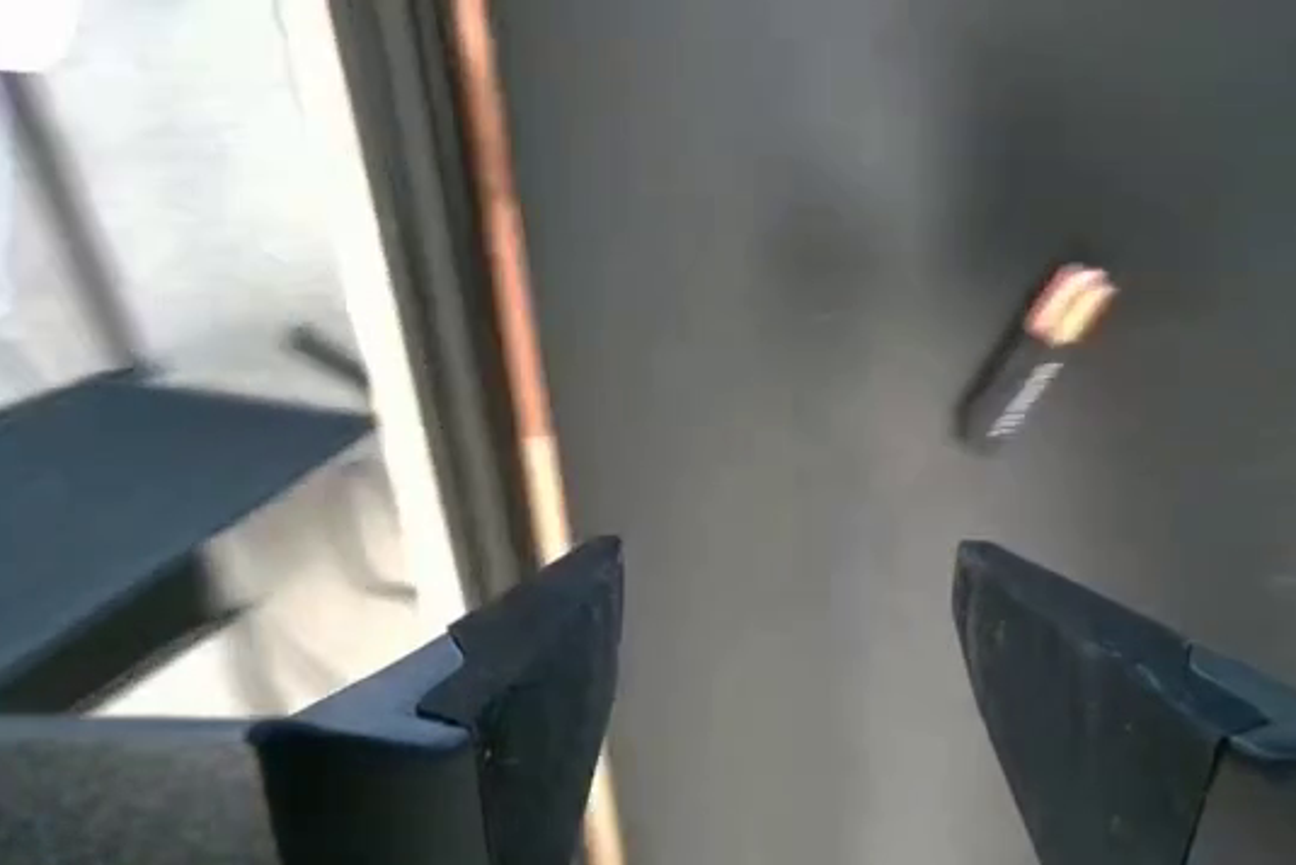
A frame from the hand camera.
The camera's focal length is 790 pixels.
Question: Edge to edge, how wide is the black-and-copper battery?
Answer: 1.4 centimetres

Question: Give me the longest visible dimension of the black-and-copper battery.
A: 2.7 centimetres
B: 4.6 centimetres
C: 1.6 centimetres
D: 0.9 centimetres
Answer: B

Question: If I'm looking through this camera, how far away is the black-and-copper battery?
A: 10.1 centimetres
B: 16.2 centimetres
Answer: B

